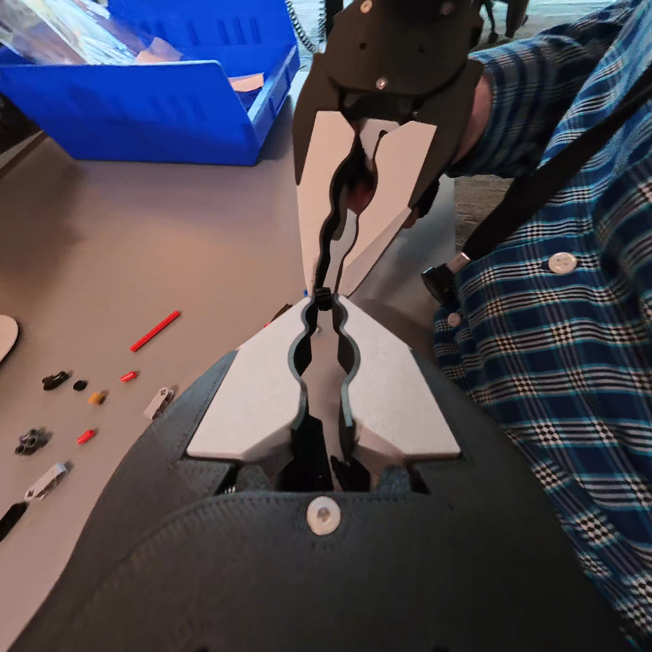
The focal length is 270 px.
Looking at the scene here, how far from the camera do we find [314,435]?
18.5 centimetres

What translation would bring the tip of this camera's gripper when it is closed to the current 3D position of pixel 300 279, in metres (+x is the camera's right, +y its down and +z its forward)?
(-0.024, -0.027, 0.101)

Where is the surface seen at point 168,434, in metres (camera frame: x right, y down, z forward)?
(-0.039, 0.027, 0.068)

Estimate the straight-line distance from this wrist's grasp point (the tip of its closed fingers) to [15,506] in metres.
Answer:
0.24

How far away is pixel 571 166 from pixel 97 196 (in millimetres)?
448

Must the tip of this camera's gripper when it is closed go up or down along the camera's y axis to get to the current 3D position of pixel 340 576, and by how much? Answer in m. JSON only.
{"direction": "down", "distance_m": 0.054}

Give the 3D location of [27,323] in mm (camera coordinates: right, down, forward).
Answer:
(-276, -3, 253)

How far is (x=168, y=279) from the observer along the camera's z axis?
26.5 centimetres

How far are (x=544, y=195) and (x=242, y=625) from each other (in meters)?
0.17

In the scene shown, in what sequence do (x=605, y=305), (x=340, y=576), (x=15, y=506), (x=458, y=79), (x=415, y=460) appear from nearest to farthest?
(x=340, y=576), (x=415, y=460), (x=605, y=305), (x=458, y=79), (x=15, y=506)

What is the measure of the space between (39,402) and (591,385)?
13.88 inches

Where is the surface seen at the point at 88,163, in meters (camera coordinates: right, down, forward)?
(-0.320, -0.219, 0.370)

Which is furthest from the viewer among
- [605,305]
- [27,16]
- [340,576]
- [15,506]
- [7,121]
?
[7,121]

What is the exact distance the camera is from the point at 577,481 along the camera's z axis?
11.3 cm

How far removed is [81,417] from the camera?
208mm

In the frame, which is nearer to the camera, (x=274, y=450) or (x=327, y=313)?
(x=274, y=450)

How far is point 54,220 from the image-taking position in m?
0.32

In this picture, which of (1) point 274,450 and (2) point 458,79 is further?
(2) point 458,79

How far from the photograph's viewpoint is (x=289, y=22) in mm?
358

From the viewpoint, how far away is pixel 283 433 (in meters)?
0.07

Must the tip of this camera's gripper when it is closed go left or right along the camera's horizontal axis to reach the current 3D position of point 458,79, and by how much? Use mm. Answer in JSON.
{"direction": "right", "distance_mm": 64}

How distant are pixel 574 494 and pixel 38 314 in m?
0.41

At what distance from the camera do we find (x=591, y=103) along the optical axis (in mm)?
153

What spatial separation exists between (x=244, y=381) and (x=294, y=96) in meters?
0.49

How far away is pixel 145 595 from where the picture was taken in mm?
41

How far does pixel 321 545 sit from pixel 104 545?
3.9cm

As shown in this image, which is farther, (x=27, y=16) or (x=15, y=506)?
(x=27, y=16)
